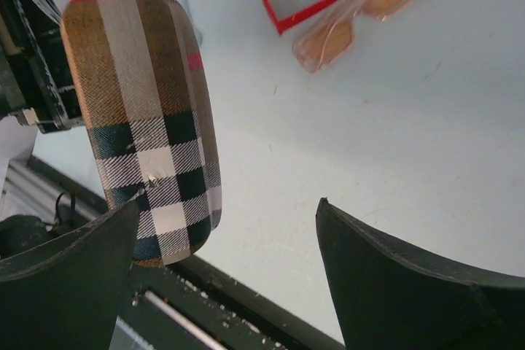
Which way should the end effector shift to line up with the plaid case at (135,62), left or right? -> Left for the plaid case at (135,62).
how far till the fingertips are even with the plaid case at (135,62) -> 60 millimeters more.
